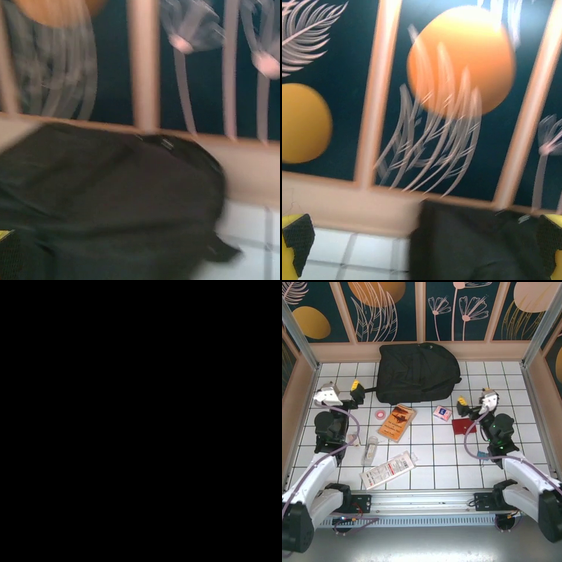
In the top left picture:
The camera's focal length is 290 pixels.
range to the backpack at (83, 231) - 323 mm.
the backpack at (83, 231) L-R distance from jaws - 83 mm left.
